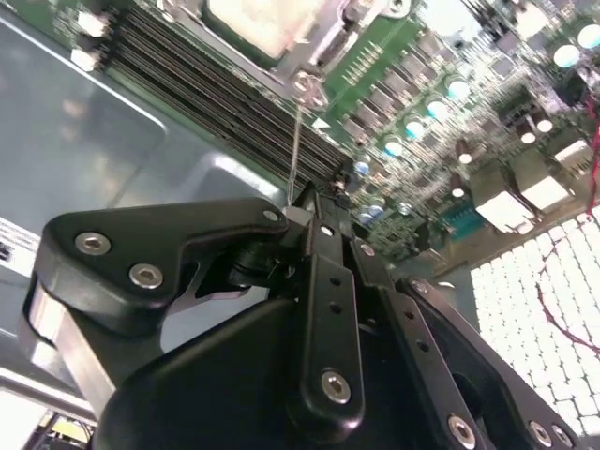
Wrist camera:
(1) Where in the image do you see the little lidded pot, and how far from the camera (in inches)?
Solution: no little lidded pot in view
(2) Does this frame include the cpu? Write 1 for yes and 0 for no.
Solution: 1
